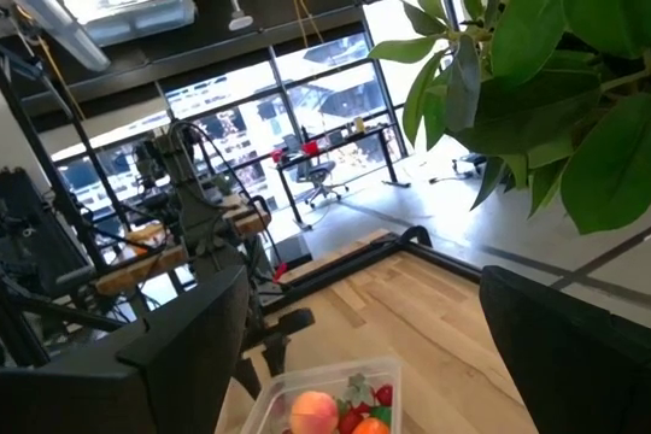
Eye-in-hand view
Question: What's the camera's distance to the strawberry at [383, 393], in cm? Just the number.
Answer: 43.9

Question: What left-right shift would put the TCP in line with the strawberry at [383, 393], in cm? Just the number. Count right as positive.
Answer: 3.8

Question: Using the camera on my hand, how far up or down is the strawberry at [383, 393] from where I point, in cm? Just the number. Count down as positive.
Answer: 28.3

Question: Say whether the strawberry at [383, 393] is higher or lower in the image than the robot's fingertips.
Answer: lower

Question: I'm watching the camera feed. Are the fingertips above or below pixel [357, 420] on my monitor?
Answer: above

